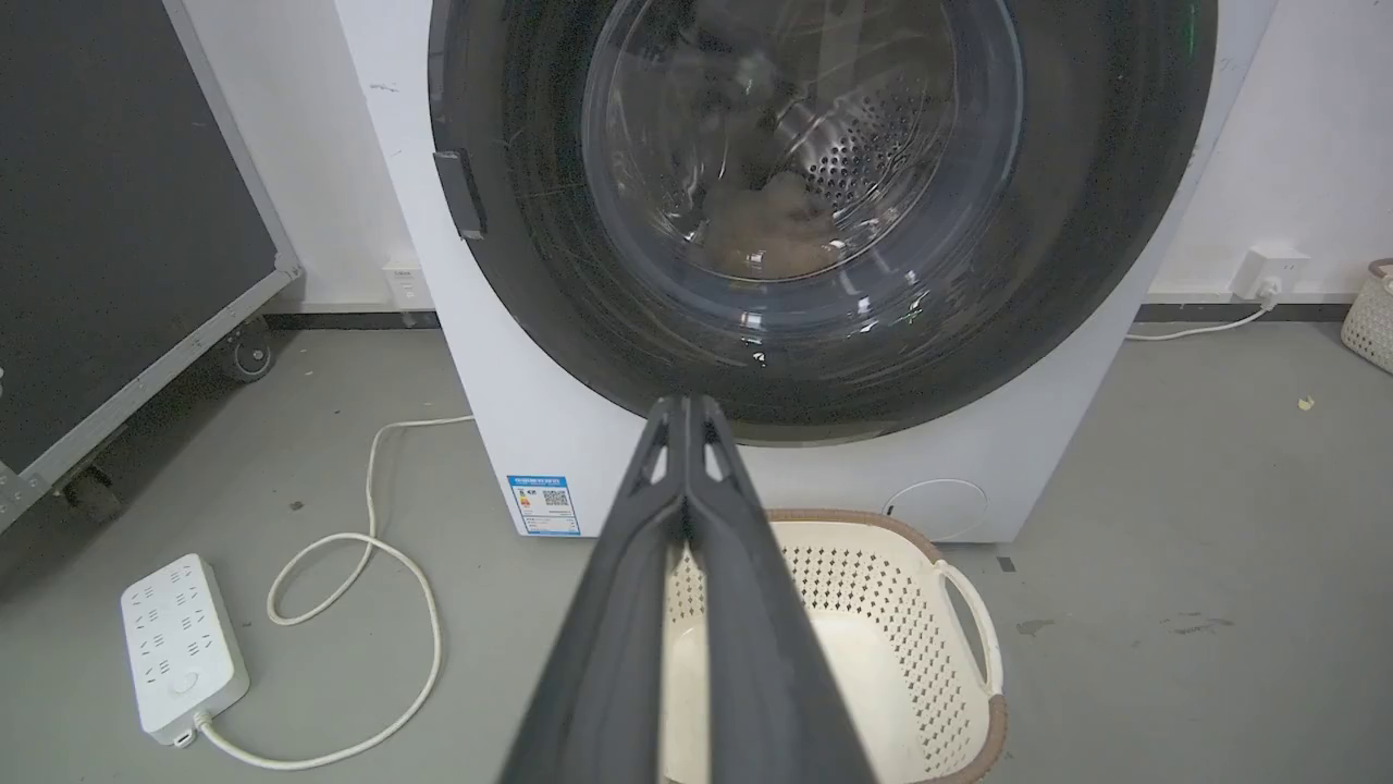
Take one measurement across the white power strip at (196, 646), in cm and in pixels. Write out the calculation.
Actual span ≈ 11.3 cm
Edge pixels: (131, 669), (233, 634)
Apparent span = sqrt((233 - 131)^2 + (669 - 634)^2) = 108 px
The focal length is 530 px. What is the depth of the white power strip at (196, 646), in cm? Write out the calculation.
Distance from the camera = focal length * actual span / apparent span = 530 * 11.3 / 108 = 55.5 cm
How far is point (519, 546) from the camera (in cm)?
69.6
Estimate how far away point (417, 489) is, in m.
0.783
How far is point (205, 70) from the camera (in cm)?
83.9
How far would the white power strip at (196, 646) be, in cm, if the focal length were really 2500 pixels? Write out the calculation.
Distance from the camera = focal length * actual span / apparent span = 2500 * 11.3 / 108 = 261.6 cm
